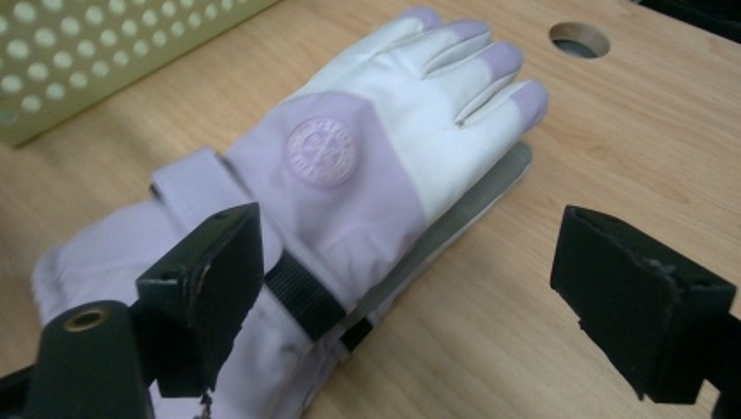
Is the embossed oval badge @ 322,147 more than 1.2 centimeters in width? yep
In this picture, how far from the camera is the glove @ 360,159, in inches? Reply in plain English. The distance between the lens and the glove @ 360,159 is 6.1 inches.
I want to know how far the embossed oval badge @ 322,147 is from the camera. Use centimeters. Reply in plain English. Measured from the camera, the embossed oval badge @ 322,147 is 15.2 centimeters away.
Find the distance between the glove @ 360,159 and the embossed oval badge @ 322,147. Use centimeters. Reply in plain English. Straight-line distance, the glove @ 360,159 to the embossed oval badge @ 322,147: 1.6 centimeters.
